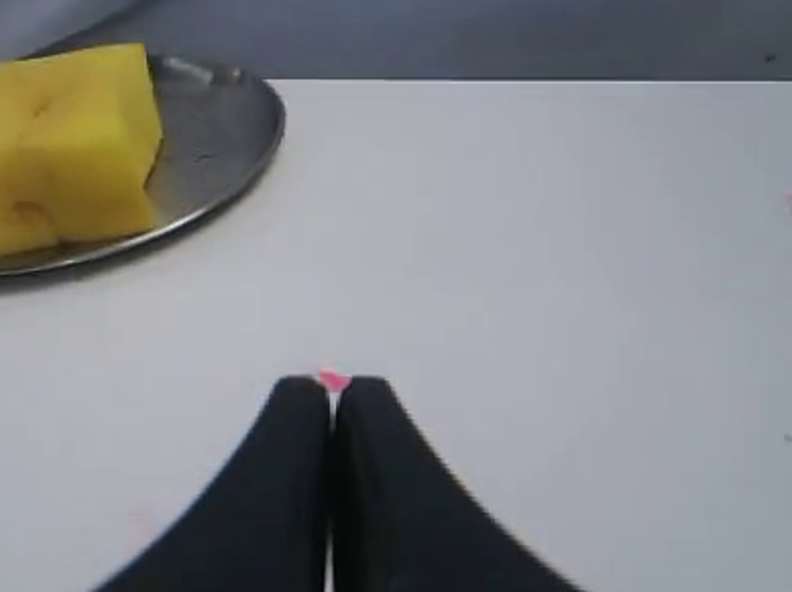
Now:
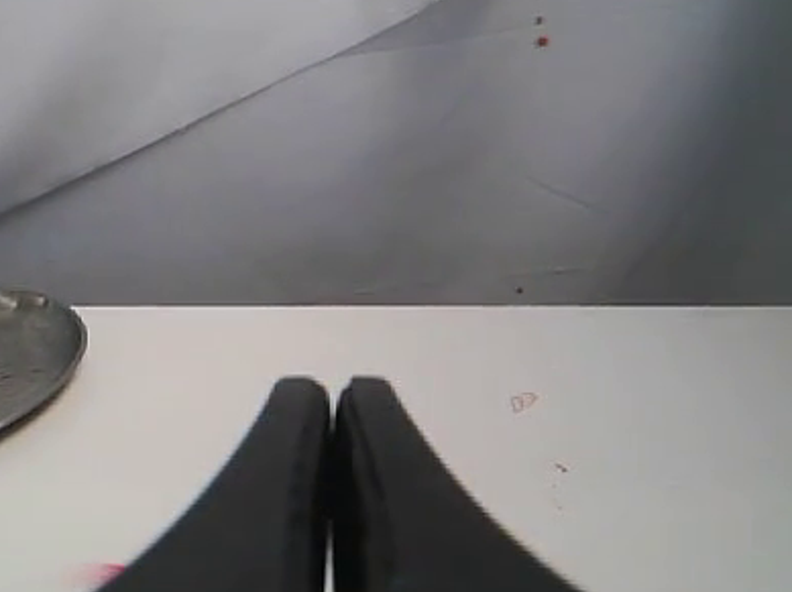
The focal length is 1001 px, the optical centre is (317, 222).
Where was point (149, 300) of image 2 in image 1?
[345, 69]
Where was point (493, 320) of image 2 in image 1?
[757, 99]
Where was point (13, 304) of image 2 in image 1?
[208, 76]
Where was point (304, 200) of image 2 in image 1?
out of view
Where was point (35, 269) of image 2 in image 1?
[225, 36]
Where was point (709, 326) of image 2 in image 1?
out of view
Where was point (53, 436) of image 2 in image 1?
[255, 225]
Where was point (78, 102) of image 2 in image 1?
out of view
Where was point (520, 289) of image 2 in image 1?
[777, 58]
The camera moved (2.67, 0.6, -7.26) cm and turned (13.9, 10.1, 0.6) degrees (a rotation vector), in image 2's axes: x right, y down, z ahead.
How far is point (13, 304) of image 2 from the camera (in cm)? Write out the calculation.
Match in image 1: (208, 76)
Lens distortion: small
Without the rotation = (208, 76) rotated by (-13.9, -10.1, -0.6) degrees = (24, 322)
Shift in y = 322 - 304 = 18 px
Pixels from centre = 322 - 222 = 100 px
Depth = (focal length * move down - pixels from centre * move ahead) / shift = (1001 * 0.6 - 100 * (-7.26)) / 18 = (600.6 - (-726)) / 18 = 1326.6 / 18 = 73.7 cm
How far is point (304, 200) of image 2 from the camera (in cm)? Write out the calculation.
Match in image 1: out of view, so can't triangulate
Depth by eye ≈ 85.7 cm
